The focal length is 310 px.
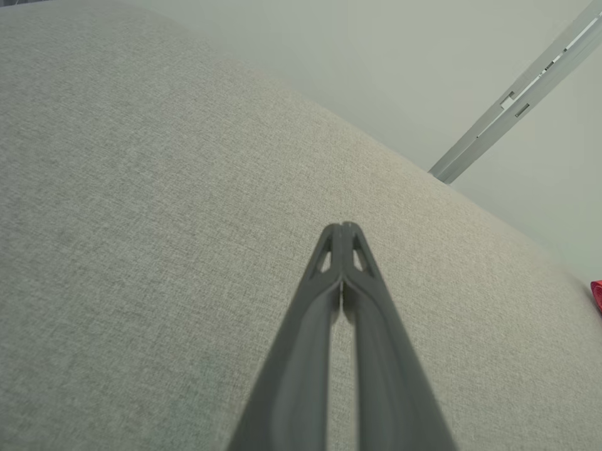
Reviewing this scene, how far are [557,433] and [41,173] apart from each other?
1.336ft

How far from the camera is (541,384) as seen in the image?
0.245m

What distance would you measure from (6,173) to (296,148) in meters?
0.205

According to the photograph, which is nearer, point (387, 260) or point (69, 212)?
point (69, 212)

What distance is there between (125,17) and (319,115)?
238 millimetres

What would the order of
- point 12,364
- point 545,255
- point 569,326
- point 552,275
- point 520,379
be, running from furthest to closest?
point 545,255, point 552,275, point 569,326, point 520,379, point 12,364

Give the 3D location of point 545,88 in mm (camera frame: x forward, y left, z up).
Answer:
(576, -519, 294)

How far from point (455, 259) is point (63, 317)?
0.309 m

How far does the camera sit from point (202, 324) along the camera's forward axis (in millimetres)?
167

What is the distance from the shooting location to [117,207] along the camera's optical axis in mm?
185

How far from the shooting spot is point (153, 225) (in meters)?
0.188

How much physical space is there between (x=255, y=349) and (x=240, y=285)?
37mm

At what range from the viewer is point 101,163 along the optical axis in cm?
19.9

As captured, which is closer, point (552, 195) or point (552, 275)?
point (552, 275)

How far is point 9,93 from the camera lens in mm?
204

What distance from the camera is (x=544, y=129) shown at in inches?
24.81

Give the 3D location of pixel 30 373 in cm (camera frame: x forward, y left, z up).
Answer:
(13.1, 11.0, -6.0)

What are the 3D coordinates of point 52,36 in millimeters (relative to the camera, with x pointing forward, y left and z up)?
(261, 210, 160)

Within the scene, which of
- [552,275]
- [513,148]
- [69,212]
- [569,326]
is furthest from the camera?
[513,148]

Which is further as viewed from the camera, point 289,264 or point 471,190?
point 471,190

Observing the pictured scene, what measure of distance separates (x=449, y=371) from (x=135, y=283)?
0.213m

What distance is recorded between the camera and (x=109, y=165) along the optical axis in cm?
20.0

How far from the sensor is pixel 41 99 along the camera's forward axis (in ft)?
0.693
